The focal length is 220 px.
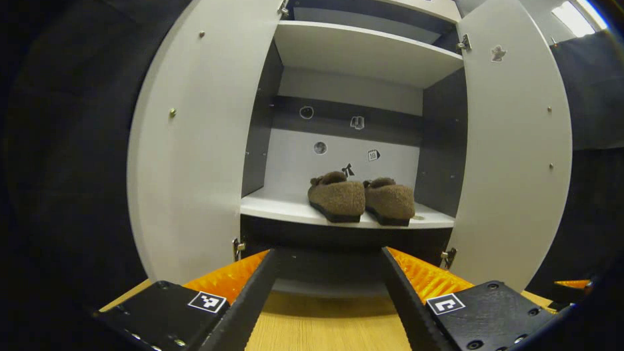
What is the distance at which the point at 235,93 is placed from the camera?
274mm

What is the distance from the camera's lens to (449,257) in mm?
356

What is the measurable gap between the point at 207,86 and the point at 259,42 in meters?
0.190

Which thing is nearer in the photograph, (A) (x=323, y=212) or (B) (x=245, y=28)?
(B) (x=245, y=28)

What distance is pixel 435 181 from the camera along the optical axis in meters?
0.512

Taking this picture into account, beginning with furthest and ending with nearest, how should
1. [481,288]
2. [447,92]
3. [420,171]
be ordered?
1. [420,171]
2. [447,92]
3. [481,288]

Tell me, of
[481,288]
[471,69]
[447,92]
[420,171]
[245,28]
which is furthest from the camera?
[420,171]

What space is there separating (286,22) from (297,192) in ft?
1.810

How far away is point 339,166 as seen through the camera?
67.2 centimetres

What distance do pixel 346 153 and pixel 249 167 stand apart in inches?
12.43

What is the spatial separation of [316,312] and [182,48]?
600mm

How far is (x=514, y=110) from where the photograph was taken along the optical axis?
0.210 m

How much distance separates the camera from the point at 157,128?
13.4 cm

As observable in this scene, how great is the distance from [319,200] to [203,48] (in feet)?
1.136

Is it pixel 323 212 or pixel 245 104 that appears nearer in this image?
pixel 245 104

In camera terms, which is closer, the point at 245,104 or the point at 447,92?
the point at 245,104

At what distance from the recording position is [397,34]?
19.71 inches

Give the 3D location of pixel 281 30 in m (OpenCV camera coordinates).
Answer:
(-0.084, -0.372, 0.378)

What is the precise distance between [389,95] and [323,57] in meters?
0.267

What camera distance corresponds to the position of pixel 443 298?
65 mm

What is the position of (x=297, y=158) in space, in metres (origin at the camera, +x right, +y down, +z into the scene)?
(-0.048, -0.061, 0.670)

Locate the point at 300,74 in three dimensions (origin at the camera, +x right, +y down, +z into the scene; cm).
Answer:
(-4.6, -36.9, 61.7)

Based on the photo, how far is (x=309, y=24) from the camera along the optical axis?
13.87 inches
